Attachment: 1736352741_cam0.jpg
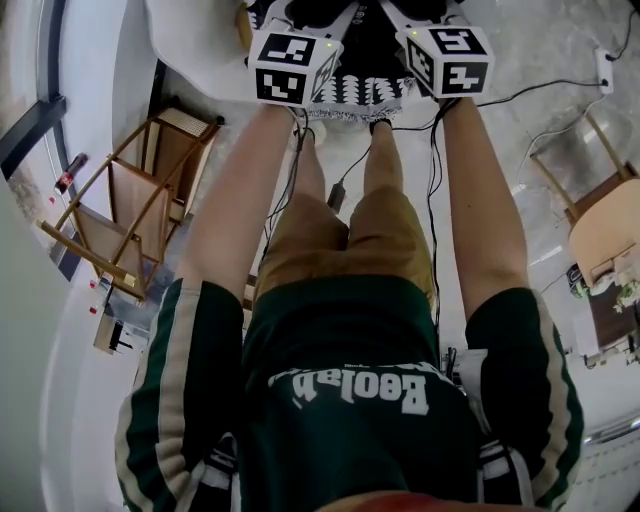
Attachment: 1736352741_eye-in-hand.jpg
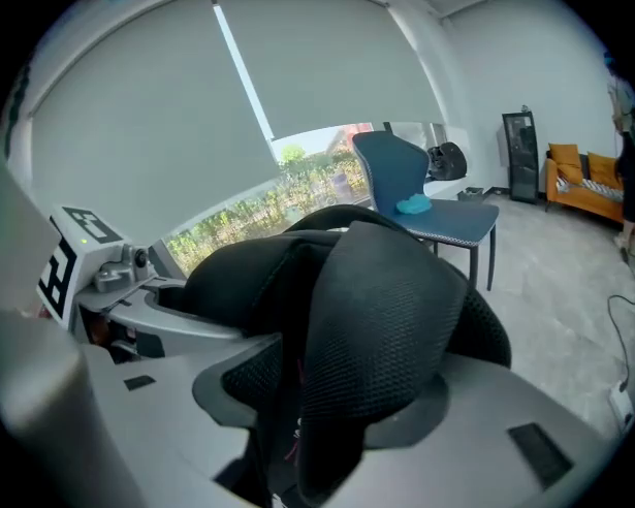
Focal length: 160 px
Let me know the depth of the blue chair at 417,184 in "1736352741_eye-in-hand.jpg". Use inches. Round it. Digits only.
29
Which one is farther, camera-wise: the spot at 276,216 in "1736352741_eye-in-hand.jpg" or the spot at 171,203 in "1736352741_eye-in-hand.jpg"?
spot at 276,216 in "1736352741_eye-in-hand.jpg"
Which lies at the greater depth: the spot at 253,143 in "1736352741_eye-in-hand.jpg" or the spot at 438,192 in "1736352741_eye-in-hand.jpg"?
spot at 438,192 in "1736352741_eye-in-hand.jpg"
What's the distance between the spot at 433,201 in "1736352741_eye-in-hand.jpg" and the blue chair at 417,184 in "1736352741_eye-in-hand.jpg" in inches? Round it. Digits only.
5
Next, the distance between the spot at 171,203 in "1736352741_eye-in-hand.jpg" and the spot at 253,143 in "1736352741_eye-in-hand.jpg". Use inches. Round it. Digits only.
21
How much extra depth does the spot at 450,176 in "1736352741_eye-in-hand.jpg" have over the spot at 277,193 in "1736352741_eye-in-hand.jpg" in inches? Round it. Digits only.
12
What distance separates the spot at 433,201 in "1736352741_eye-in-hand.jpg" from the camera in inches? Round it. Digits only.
28
